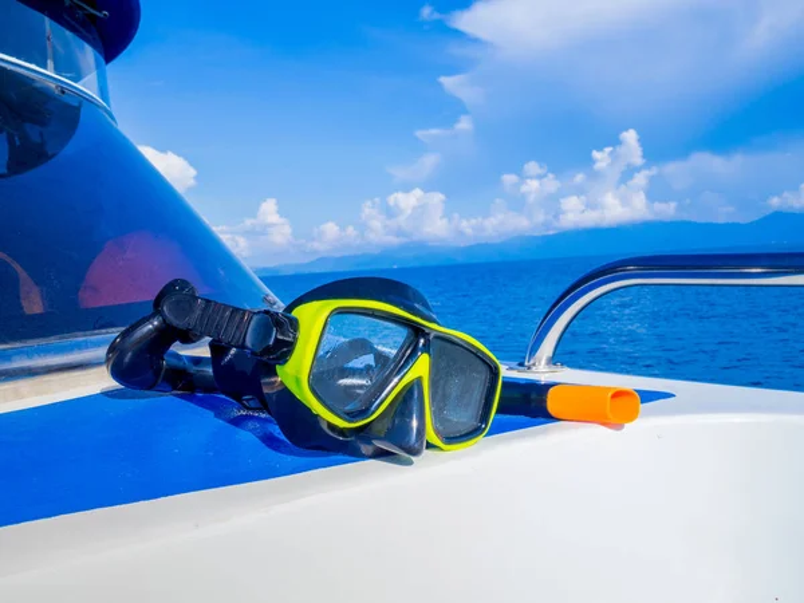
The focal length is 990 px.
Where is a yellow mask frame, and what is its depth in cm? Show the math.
Pixel: (405, 379)
Edge pixels: (298, 342), (499, 398)
Size in pixels = sqrt((499 - 298)^2 + (398 - 342)^2) = 209 px
True size ≈ 14.1 cm
Distance from the camera = focal length * true size / size in pixels = 990 * 14.1 / 209 = 66.8 cm
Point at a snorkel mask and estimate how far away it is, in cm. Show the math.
Pixel: (324, 366)
Edge pixels: (118, 337), (499, 390)
Size in pixels = sqrt((499 - 118)^2 + (390 - 337)^2) = 385 px
True size ≈ 27.1 cm
Distance from the camera = focal length * true size / size in pixels = 990 * 27.1 / 385 = 69.7 cm
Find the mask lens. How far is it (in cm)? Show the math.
Pixel: (357, 361)
Edge pixels: (327, 405), (383, 320)
Size in pixels = sqrt((383 - 327)^2 + (405 - 320)^2) = 102 px
True size ≈ 7.2 cm
Distance from the camera = focal length * true size / size in pixels = 990 * 7.2 / 102 = 69.9 cm
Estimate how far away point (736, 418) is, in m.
0.847
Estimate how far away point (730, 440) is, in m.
0.844
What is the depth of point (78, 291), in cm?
95.6
